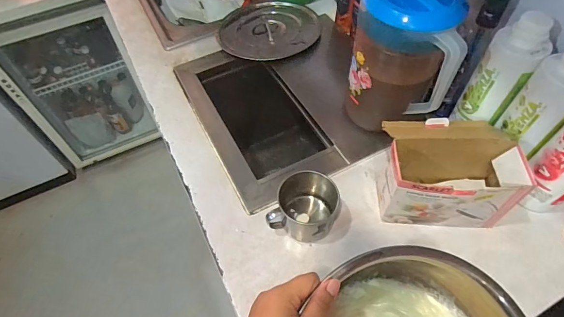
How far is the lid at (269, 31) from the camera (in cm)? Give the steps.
Edges: (217, 38), (321, 24)
Physical span ≈ 27.6 cm
Span in pixels = √((321 − 217)² + (38 − 24)²) = 105 px
Focal length ≈ 350 px
Depth = focal length × physical span / span in pixels = 350 × 27.6 / 105 = 92.0 cm
